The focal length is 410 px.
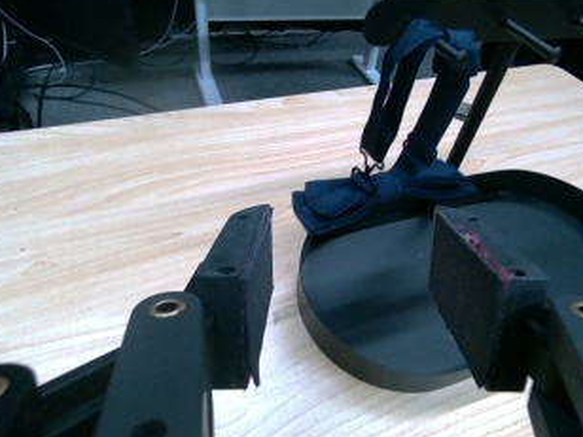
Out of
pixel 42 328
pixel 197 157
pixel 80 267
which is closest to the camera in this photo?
pixel 42 328

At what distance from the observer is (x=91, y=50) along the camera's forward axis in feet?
4.838

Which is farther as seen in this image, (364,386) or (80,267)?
(80,267)

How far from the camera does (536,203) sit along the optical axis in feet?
1.280

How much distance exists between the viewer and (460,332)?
3.34 inches

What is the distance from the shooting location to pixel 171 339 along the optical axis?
2.43 inches

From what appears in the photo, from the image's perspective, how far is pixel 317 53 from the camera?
1.856 metres

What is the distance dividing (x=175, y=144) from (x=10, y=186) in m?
0.143

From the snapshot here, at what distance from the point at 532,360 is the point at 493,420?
0.228 meters

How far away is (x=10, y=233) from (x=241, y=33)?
179.9 cm

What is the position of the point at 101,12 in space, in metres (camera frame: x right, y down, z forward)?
(-0.612, -0.667, 1.337)

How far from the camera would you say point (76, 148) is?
1.302 ft

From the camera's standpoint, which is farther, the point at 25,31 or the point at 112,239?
the point at 25,31

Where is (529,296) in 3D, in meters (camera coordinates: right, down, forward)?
(0.041, 0.013, 0.069)

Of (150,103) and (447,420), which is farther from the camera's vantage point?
(150,103)

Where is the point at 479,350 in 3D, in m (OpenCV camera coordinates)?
(0.036, 0.025, 0.077)

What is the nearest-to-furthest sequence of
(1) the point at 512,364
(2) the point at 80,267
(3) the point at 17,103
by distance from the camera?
(1) the point at 512,364 < (2) the point at 80,267 < (3) the point at 17,103

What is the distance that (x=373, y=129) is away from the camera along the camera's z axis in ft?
0.726

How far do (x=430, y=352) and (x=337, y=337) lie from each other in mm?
75

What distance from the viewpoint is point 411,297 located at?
30.7 cm

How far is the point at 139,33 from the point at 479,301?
6.311ft

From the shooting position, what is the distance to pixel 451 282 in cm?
8.9

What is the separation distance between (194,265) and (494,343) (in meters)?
0.268
